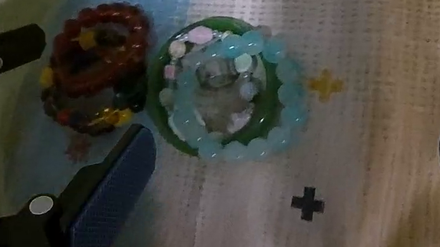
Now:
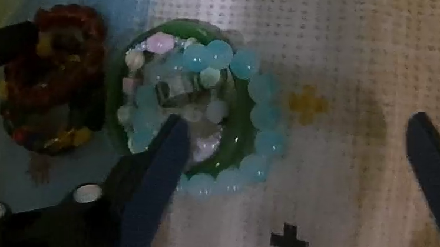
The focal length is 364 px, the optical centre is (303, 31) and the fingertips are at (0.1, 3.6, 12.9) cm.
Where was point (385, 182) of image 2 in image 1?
[390, 148]
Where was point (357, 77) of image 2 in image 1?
[366, 62]
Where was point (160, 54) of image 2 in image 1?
[200, 44]
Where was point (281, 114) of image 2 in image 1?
[303, 92]
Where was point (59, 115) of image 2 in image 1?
[105, 97]
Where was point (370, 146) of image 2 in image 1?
[376, 118]
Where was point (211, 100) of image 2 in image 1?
[244, 81]
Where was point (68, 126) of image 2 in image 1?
[113, 106]
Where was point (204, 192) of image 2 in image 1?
[237, 158]
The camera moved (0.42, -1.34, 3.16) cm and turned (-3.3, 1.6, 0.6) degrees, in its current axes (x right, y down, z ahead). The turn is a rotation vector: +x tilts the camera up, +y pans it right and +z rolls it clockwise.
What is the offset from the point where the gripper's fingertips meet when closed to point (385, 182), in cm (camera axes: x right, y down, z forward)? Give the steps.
In image 1: (390, 148)
Lens distortion: significant, but it mostly cancels in the depth
With the camera's turn undone = (390, 148) rotated by (3.3, -1.6, -0.6) degrees = (379, 124)
Parallax in y = 124 − 182 = -58 px
Pixels from centre = 124 − 31 = 93 px
Depth = (focal length × move down − pixels from centre × move ahead) ÷ parallax = (364 × (-1.34) − 93 × 3.16) ÷ (-58) = (-487.76 − 293.88) ÷ (-58) = -781.64 ÷ (-58) = 13.5 cm
Right of the camera ≈ 3.3 cm
Down from the camera ≈ 6.1 cm
Offset = (right, down, depth) − fingertips = (3.3, 6.1, 13.5) − (0.1, 3.6, 12.9) = (3.2, 2.5, 0.6) cm
Between the fingers? no
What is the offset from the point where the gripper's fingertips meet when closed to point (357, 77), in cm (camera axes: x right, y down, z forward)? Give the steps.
In image 1: (366, 62)
Lens distortion: small
With the camera's turn undone = (366, 62) rotated by (3.3, -1.6, -0.6) degrees = (356, 40)
Parallax in y = 40 − 77 = -37 px
Pixels from centre = 40 − 31 = 9 px
Depth = (focal length × move down − pixels from centre × move ahead) ÷ parallax = (364 × (-1.34) − 9 × 3.16) ÷ (-37) = (-487.76 − 28.44) ÷ (-37) = -516.2 ÷ (-37) = 14.0 cm
Right of the camera = (x − centre x) × depth ÷ focal length = (357 − 303) × 14.0 ÷ 364 = 2.1 cm
Down from the camera = (y − centre y) × depth ÷ focal length = (77 − 31) × 14.0 ÷ 364 = 1.8 cm
Offset = (right, down, depth) − fingertips = (2.1, 1.8, 14.0) − (0.1, 3.6, 12.9) = (2.0, -1.8, 1.1) cm
Between the fingers? maybe
